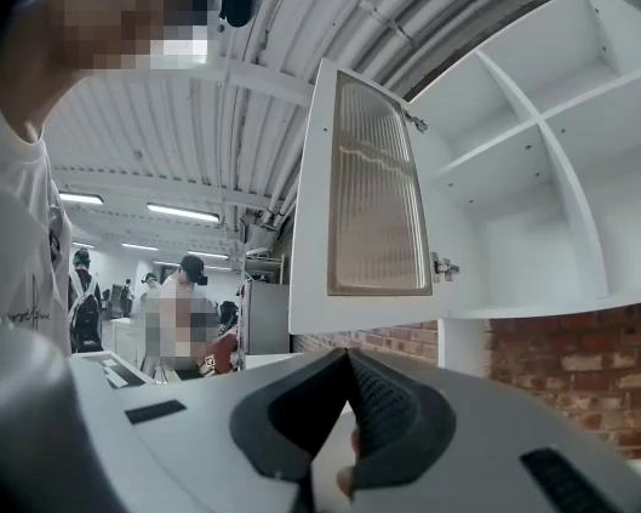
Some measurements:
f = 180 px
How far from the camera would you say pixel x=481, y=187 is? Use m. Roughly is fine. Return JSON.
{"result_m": 0.4}
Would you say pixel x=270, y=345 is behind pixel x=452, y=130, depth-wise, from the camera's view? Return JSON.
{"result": true}
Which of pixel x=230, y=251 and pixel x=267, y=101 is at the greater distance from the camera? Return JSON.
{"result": "pixel x=230, y=251"}
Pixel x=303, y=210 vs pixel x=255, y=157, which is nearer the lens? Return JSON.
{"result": "pixel x=303, y=210"}
